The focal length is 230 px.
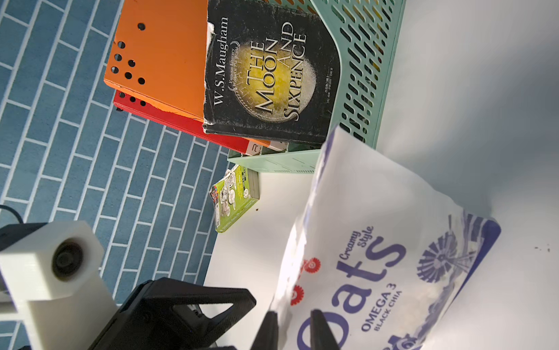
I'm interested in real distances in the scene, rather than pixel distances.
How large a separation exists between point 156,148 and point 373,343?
0.69 meters

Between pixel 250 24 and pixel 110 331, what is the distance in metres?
0.31

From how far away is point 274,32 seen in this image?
0.967ft

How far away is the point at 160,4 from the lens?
0.32 metres

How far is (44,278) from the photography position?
0.11 metres

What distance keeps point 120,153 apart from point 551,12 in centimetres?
79.5

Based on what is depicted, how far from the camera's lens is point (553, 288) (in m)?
0.16

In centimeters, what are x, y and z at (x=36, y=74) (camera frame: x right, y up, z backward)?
(-53.2, 20.4, -53.6)

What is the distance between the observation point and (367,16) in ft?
0.99

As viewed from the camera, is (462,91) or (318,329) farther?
(462,91)

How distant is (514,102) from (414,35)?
6.52 inches

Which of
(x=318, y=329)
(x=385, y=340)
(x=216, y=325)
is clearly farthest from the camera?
(x=216, y=325)

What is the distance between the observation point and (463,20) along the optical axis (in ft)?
0.90

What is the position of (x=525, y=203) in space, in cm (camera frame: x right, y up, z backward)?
(20.7, -2.2, -18.3)

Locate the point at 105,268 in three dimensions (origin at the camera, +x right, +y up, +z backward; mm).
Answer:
(-465, -235, -617)

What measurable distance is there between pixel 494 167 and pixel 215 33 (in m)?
0.33

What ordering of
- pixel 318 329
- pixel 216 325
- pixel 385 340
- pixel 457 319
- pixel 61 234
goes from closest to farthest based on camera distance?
1. pixel 318 329
2. pixel 61 234
3. pixel 385 340
4. pixel 216 325
5. pixel 457 319

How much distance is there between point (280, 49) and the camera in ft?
0.98

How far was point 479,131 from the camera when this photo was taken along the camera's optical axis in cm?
22.6

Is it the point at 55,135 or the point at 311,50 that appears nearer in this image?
the point at 311,50

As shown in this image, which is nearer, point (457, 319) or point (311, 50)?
point (457, 319)

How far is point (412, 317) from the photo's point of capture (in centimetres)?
14.4

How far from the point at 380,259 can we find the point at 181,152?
697mm
